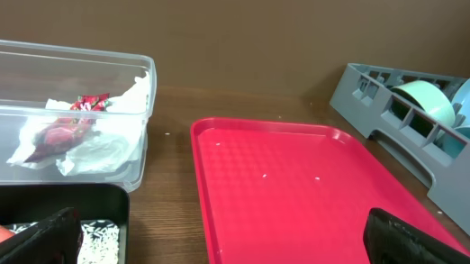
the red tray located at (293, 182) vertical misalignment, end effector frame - 18.4 cm down
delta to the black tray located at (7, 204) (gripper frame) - 19.9 cm left, 11.4 cm down, 13.2 cm forward
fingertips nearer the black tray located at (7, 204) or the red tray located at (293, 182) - the black tray
